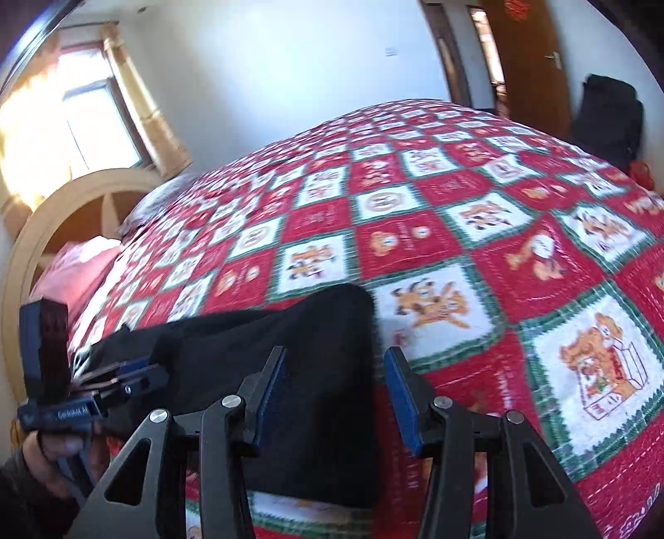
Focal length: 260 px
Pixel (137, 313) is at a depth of 34.7 cm.
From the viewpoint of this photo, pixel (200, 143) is 196.9 cm away.
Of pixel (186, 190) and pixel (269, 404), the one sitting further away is pixel (186, 190).
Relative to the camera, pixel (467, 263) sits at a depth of 18.6 cm.
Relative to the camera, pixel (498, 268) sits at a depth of 16.7 cm.
